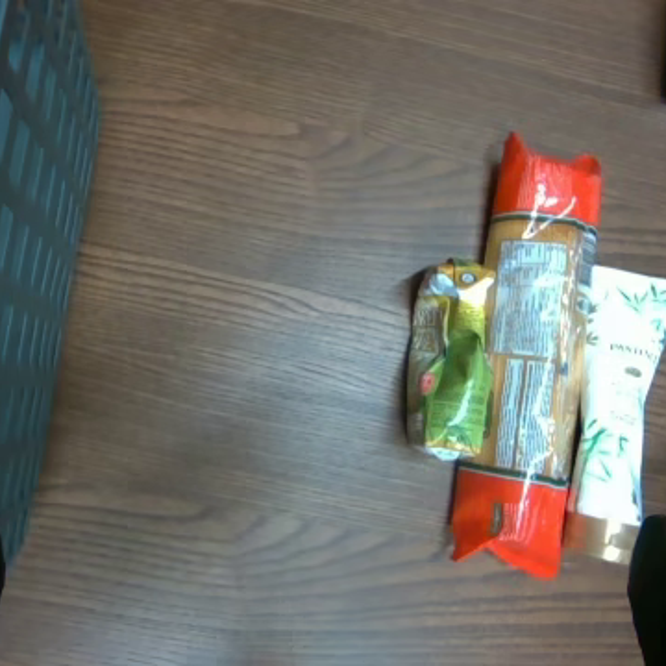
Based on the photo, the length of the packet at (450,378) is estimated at 13.0 cm.
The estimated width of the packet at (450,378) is 5.4 cm.
